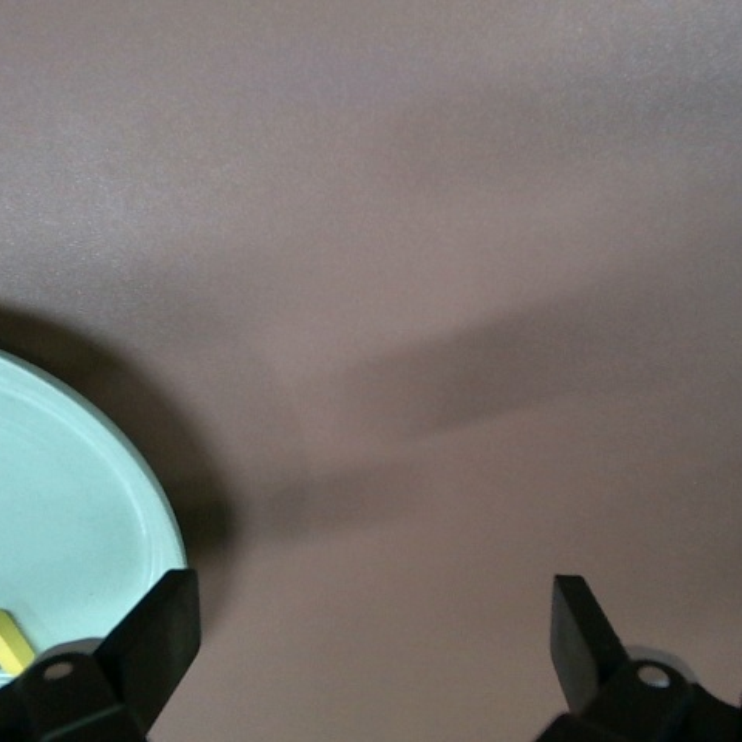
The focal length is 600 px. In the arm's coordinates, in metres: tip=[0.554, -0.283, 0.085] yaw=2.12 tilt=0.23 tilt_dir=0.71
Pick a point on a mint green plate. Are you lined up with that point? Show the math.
Mint green plate: at (47, 524)
Going straight down, the gripper lands at: (381, 458)
Gap right in the image ≈ -0.142 m
Gap up in the image ≈ -0.025 m
Image right, in the arm's axes = (cos(yaw), sin(yaw)) = (cos(2.12), sin(2.12)) = (-0.522, 0.853)
Image up, in the arm's axes = (-sin(yaw), cos(yaw)) = (-0.853, -0.522)
Move = gap right * image right + gap up * image up = -0.142 * (-0.522, 0.853) + (-0.025) * (-0.853, -0.522) = (0.095, -0.108) m
Target = tip + move = (0.554, -0.283) + (0.095, -0.108) = (0.649, -0.391) m
Length of the move = sqrt(0.095^2 + (-0.108)^2) = 0.144 m
Lined up (within 0.02 m)? 0.144 >= 0.02, so no
